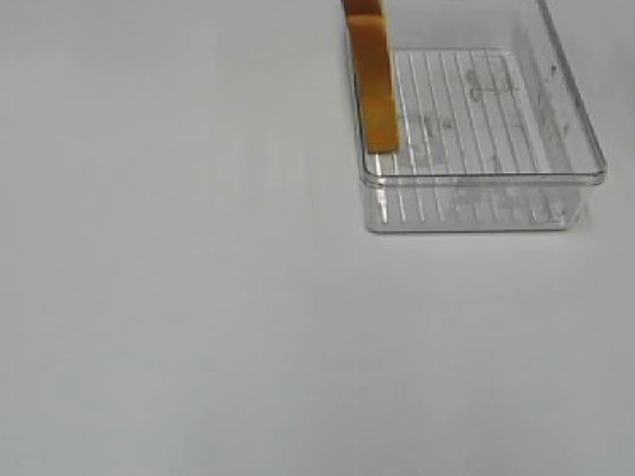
Say which is nearer to the lens: point (409, 148) or the bread slice near (370, 36).
A) point (409, 148)
B) the bread slice near (370, 36)
B
Who's farther from the camera here, point (463, 204) or point (583, 82)?
A) point (583, 82)
B) point (463, 204)
A
Quick one: depth of point (62, 351)?
A) 75.2 centimetres
B) 23.7 centimetres
C) 42.3 centimetres
C
Depth estimate for point (385, 62), please.
A) 72.6 centimetres
B) 111.2 centimetres
C) 47.4 centimetres
D) 170.3 centimetres
C
In terms of depth, which comes first from the camera: point (256, 400) or point (514, 266)?
A) point (514, 266)
B) point (256, 400)
B
Estimate how far point (62, 351) lies from the bread slice near (370, 36) in the physical scene.
A) 11.5 centimetres
B) 23.2 centimetres
C) 16.4 centimetres
B
